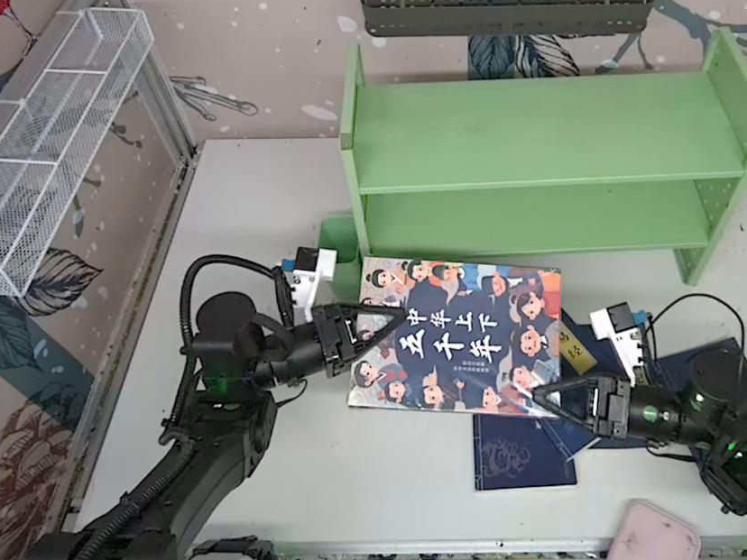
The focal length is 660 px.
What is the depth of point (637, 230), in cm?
92.6
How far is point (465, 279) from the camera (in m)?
0.772
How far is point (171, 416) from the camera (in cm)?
65.5
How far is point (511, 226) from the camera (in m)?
0.929
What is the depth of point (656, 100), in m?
0.897
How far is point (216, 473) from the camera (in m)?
0.566
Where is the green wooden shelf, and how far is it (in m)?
(558, 164), 0.817 m
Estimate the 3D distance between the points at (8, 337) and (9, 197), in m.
0.193
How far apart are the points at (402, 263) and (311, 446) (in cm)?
30.9
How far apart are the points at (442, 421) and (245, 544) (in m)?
0.293
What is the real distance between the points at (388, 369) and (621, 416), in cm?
25.5
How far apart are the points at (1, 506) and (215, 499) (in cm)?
42.6
